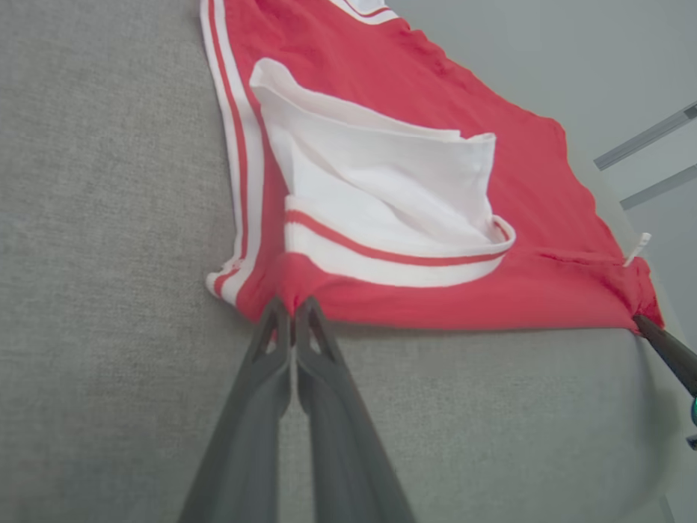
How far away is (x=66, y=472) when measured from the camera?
9.1cm

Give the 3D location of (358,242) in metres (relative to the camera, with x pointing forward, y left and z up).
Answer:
(0.154, -0.004, 0.008)

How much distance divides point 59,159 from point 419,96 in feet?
0.742

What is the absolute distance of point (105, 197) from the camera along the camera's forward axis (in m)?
0.116

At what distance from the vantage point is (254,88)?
0.149m

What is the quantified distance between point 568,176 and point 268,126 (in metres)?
0.347

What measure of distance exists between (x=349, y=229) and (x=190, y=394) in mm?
86

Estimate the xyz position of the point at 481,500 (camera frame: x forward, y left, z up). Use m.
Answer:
(0.183, -0.062, -0.113)

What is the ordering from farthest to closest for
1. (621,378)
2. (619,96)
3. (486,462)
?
(619,96) > (621,378) > (486,462)

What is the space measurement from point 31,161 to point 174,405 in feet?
0.306

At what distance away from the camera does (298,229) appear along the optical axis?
133mm

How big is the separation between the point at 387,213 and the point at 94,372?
130 mm

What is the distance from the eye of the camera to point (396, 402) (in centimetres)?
16.9

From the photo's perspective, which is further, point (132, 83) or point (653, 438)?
point (653, 438)

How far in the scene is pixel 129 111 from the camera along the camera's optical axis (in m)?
0.133

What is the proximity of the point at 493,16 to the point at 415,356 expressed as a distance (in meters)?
0.735

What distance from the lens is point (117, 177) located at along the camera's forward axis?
0.121 metres

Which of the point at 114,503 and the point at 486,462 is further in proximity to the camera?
the point at 486,462

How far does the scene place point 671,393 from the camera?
0.381 metres

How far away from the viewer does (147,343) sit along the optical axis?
0.368 feet

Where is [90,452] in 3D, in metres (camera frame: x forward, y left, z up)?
(0.096, 0.073, -0.055)

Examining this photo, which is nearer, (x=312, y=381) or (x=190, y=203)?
(x=312, y=381)

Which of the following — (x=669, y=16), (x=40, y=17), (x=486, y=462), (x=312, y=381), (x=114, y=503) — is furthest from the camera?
(x=669, y=16)
